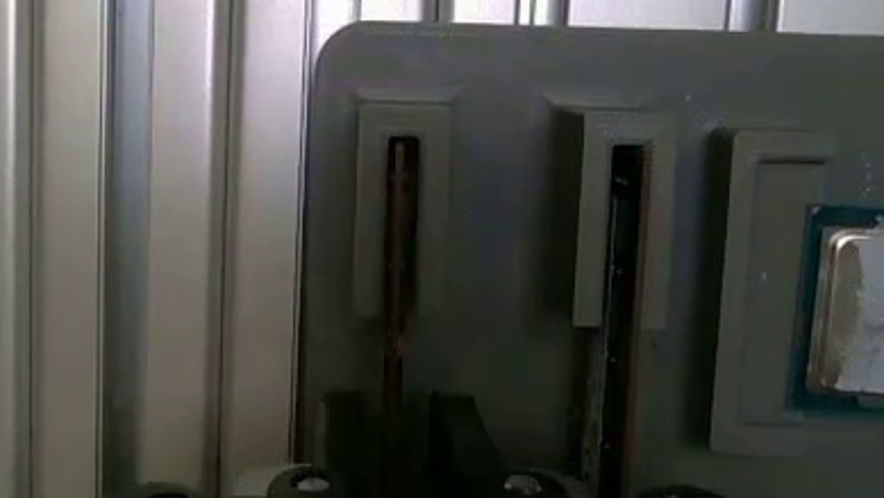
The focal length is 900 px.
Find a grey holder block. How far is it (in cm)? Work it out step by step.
Location: (776, 167)
Endpoints: (768, 456), (776, 131)
Size in the image = √((776 - 768)² + (456 - 131)²) = 325 px
Real size ≈ 5.8 cm
Depth = focal length · real size / size in the image = 900 · 5.8 / 325 = 16.1 cm
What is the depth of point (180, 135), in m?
0.176
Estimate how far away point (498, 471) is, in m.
0.121
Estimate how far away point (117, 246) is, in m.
0.180
